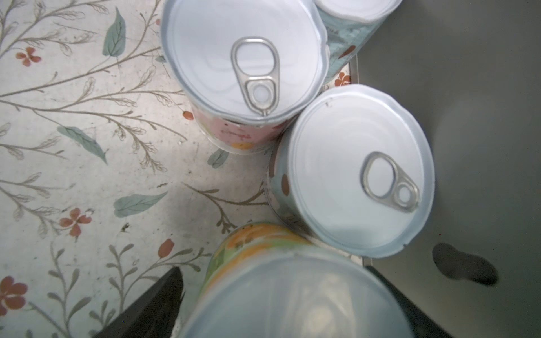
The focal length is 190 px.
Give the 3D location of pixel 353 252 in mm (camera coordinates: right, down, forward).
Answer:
(35, 33, 81)

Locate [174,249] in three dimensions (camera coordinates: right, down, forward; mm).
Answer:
(-62, 49, 123)

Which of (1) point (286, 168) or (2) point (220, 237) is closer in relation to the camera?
(1) point (286, 168)

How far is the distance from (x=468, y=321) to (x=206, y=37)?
0.528 feet

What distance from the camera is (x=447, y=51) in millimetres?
91

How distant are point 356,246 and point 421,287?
0.06 m

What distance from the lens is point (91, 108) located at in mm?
124

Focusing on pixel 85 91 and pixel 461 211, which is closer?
pixel 461 211

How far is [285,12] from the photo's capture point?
0.297 ft

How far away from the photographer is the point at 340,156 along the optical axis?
8.7cm

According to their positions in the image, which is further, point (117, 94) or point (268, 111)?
point (117, 94)

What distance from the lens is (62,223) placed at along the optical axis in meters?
0.11

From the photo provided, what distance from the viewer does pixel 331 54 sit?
121 millimetres

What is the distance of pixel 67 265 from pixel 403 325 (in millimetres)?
170

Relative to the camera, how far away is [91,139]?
0.12 meters

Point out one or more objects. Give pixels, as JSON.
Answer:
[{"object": "orange-and-green can", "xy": [292, 295]}]

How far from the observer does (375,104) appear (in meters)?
0.09

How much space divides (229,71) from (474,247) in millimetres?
126
